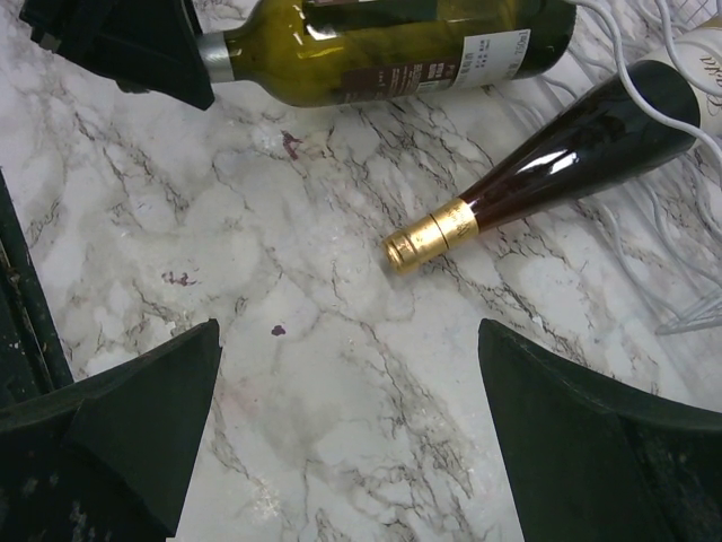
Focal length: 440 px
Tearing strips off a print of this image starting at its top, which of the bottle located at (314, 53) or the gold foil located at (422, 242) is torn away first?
The bottle.
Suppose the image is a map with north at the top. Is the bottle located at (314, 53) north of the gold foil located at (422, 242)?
Yes.
